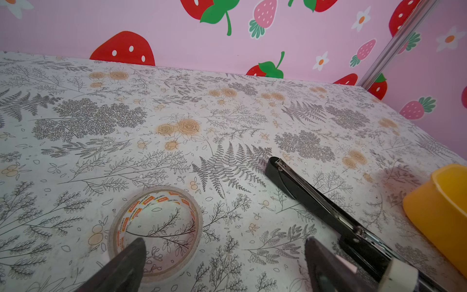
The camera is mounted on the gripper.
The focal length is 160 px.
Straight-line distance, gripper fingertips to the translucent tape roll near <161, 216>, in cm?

~13.4 cm

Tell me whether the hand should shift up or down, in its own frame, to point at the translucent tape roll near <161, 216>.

down

